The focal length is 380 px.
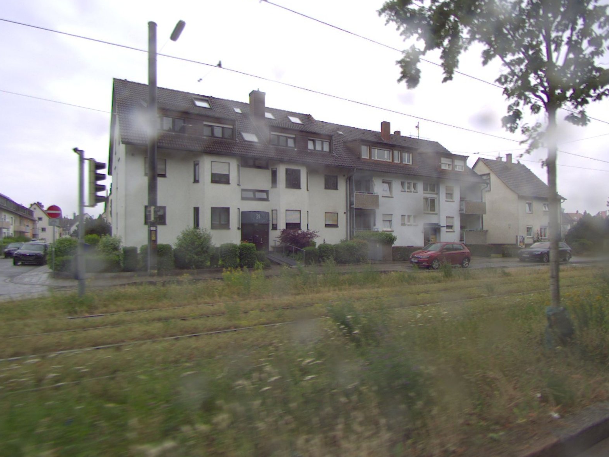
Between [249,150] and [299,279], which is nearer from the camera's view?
[299,279]

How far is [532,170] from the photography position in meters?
48.2

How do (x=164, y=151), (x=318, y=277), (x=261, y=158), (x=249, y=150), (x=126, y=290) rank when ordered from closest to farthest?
1. (x=126, y=290)
2. (x=318, y=277)
3. (x=164, y=151)
4. (x=249, y=150)
5. (x=261, y=158)

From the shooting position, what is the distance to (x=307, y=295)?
951 cm

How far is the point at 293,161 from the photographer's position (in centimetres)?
2670

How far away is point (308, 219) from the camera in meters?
28.1

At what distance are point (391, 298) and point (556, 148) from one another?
5221mm

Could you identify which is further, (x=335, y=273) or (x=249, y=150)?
(x=249, y=150)

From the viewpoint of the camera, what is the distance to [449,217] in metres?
36.1

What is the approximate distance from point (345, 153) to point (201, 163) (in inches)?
454

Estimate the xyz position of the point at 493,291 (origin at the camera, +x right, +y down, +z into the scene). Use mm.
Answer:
(4745, 1528, 9571)

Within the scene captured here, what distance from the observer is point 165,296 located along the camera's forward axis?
9.41 meters

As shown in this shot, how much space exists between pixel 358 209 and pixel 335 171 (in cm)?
434

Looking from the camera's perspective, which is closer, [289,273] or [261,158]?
[289,273]

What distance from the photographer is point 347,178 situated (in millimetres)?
30072

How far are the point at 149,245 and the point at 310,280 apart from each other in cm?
914

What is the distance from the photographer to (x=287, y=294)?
9.33 meters

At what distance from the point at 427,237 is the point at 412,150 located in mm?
7695

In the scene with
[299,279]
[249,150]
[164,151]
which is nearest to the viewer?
[299,279]

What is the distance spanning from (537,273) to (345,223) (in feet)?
53.6

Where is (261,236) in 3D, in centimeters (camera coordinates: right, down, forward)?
(-292, 50, 2609)

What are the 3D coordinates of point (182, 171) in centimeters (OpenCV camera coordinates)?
(-750, -338, 2369)

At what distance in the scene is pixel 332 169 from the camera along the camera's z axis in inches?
1158
